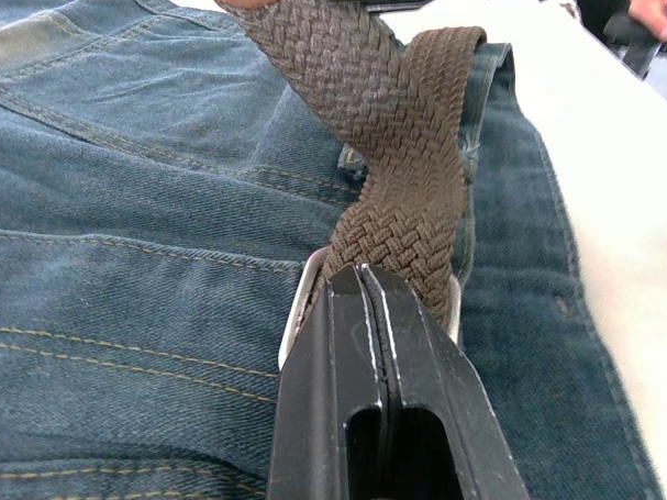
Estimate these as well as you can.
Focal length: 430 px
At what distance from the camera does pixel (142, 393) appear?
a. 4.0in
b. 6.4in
a

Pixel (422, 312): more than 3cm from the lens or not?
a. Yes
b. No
a

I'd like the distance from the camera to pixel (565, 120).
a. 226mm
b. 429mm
a

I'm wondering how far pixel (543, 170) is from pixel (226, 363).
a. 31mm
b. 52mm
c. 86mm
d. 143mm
d

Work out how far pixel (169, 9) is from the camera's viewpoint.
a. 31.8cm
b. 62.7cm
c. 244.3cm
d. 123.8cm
a

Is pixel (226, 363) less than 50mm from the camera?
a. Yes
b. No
b

